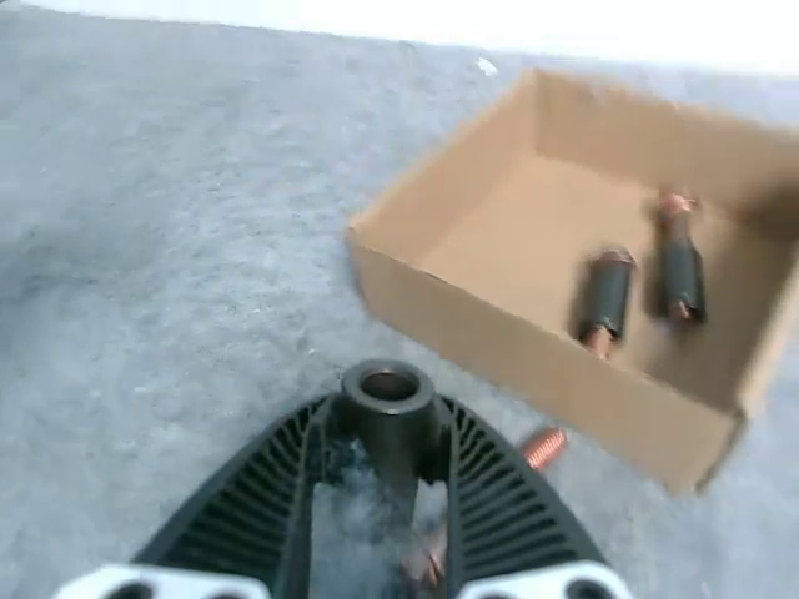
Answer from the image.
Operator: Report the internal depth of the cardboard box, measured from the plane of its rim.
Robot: 4.9 centimeters.
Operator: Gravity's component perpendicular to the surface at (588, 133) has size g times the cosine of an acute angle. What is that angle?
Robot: 89 deg.
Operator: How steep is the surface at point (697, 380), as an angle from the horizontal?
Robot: 1 deg.
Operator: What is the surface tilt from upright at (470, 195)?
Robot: 3 deg.
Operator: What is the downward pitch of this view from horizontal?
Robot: 46 deg.
